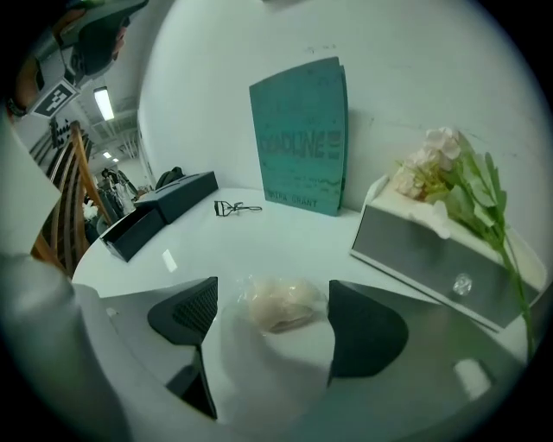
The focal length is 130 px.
the thin black eyelash curler seen at (231, 206) camera distance	30 cm
estimated depth of the surface at (332, 179)	19 cm
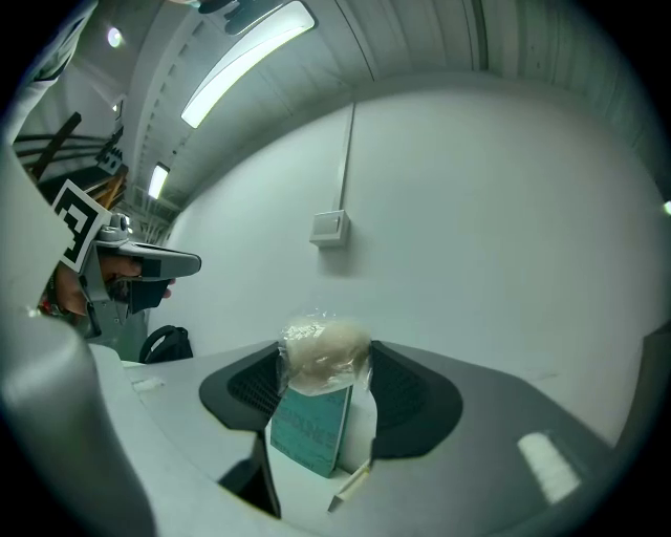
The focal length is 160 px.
the wrapped puff seen at (323, 355) camera distance	9 cm
estimated depth of the surface at (401, 166)	39 cm
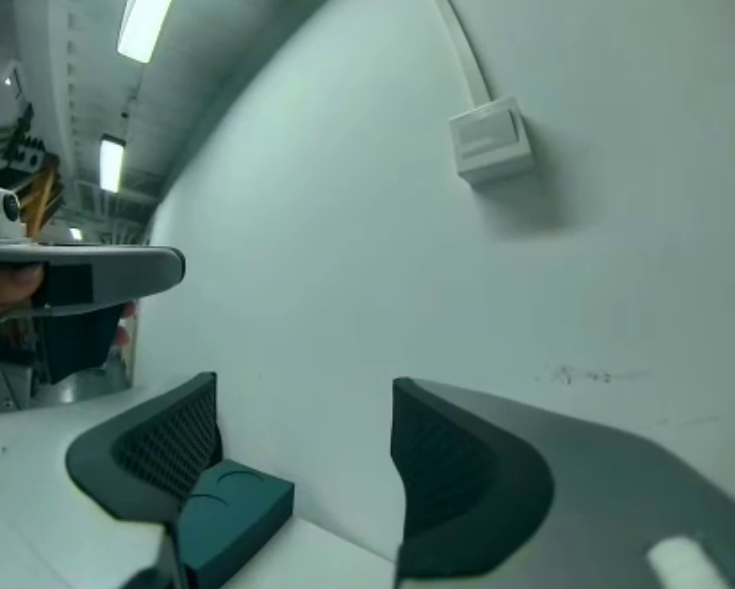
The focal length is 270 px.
the surface at (145, 99) camera distance	118 cm
estimated depth of the surface at (234, 97)	103 cm
